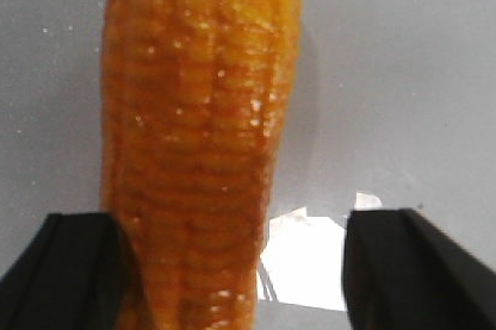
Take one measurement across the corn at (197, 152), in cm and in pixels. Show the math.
Real size ≈ 3.6 cm
Endpoints: (104, 146), (274, 158)
Size in pixels = sqrt((274 - 104)^2 + (158 - 146)^2) = 170 px
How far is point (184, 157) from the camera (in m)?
0.115
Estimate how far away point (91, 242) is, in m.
0.098
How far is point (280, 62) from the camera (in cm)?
11.8
